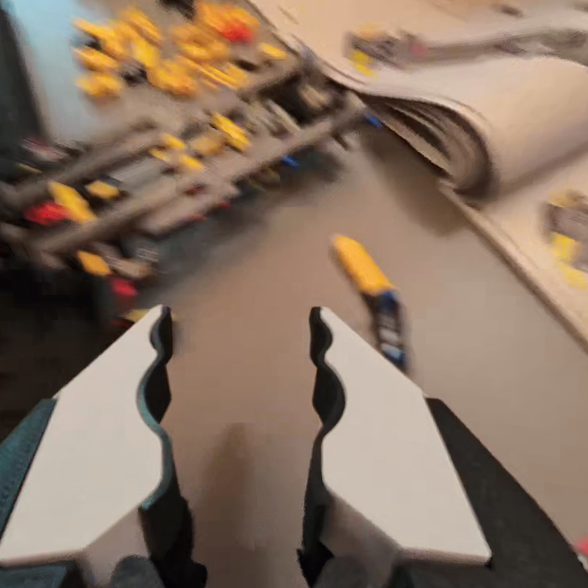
closest to cam between the spot at pixel (175, 306) and the spot at pixel (304, 166)? Reply in plain English.
=> Between the spot at pixel (175, 306) and the spot at pixel (304, 166), the one that comes first in depth is the spot at pixel (175, 306).
If I drew a straight line from the spot at pixel (355, 308) to the spot at pixel (188, 145), how long would it be? Reply in plain English.
=> Measured point to point, the spot at pixel (355, 308) and the spot at pixel (188, 145) are 12.8cm apart.
How far back from the lens is the spot at pixel (425, 90)? Reply in plain English.
=> The depth of the spot at pixel (425, 90) is 26.4cm.
I'd like the distance from the camera to the spot at pixel (188, 145). Reply in plain English.
=> From where the picture was taken, the spot at pixel (188, 145) is about 22.8cm away.
